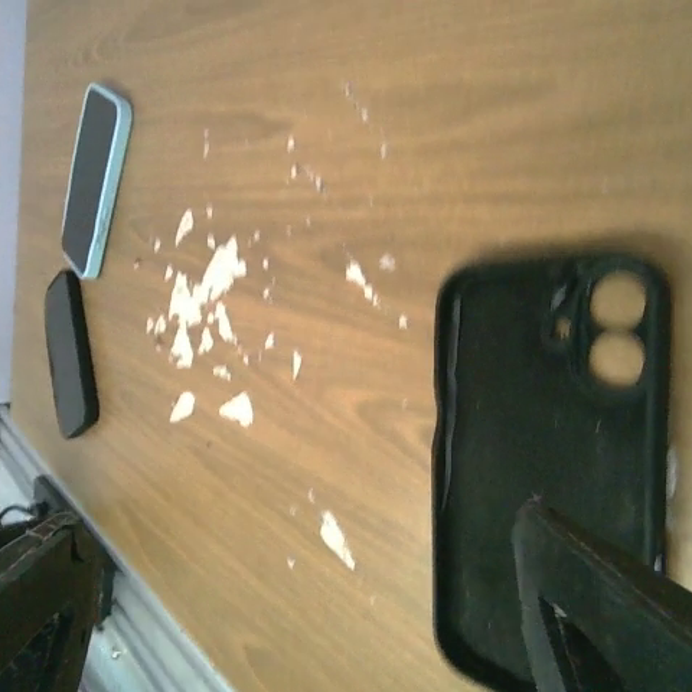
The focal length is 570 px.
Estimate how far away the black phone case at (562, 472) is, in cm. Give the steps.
Real size ≈ 7.9 cm
Opposite edges: (432, 469), (664, 475)
Size in the image = sqrt((664 - 432)^2 + (475 - 469)^2) = 232 px
Distance = focal length * real size / size in the image = 570 * 7.9 / 232 = 19.4 cm
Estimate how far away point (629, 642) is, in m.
0.06
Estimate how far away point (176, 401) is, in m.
0.38
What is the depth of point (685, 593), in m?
0.06
